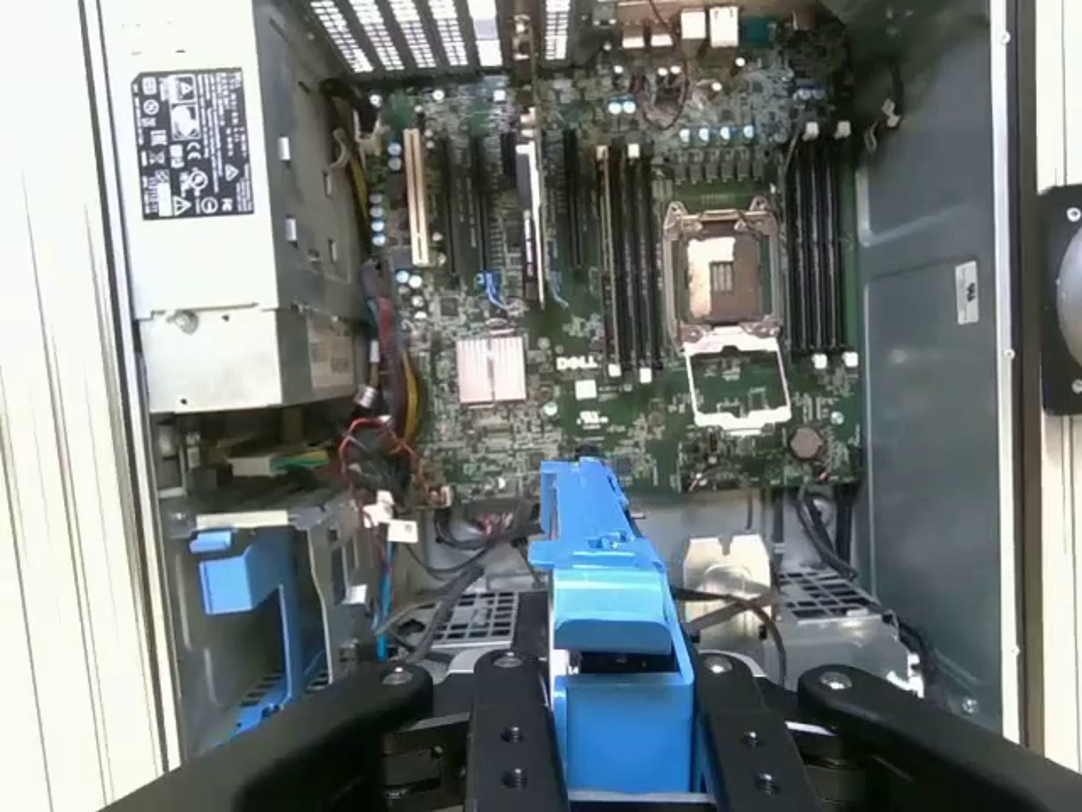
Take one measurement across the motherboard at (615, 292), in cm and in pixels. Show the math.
Physical span ≈ 29.2 cm
Endpoints: (603, 43), (626, 486)
Span in the image = √((626 - 603)² + (486 - 43)²) = 444 px
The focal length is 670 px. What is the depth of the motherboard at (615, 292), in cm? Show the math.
Depth = focal length × physical span / span in the image = 670 × 29.2 / 444 = 44.1 cm
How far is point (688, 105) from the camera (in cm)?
44.0
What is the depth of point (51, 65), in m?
0.296
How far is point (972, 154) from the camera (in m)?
0.320
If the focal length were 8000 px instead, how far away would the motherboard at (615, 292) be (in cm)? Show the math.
Depth = focal length × physical span / span in the image = 8000 × 29.2 / 444 = 526.1 cm
